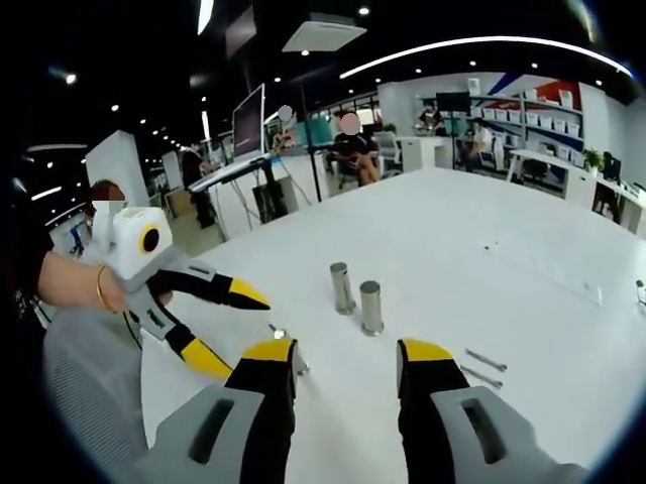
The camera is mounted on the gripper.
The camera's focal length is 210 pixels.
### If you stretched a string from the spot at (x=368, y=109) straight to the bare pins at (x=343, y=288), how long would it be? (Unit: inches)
242.8 inches.

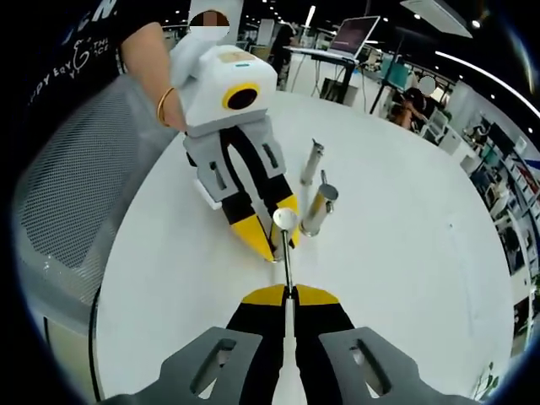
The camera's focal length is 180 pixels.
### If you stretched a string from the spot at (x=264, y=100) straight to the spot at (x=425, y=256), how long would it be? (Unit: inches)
11.8 inches.

